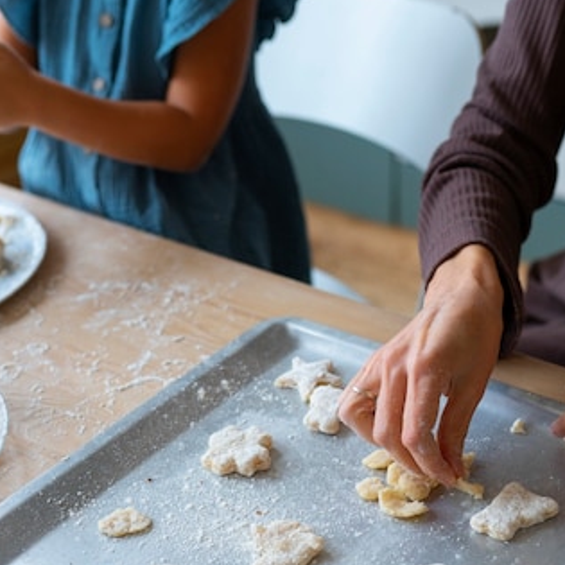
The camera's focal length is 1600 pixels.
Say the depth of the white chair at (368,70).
1.91 metres
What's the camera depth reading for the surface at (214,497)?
1.28 metres
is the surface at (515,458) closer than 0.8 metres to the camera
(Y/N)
N
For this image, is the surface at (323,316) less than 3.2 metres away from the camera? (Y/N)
Y
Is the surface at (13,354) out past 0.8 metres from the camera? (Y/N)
Y
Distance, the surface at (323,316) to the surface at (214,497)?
0.29 metres
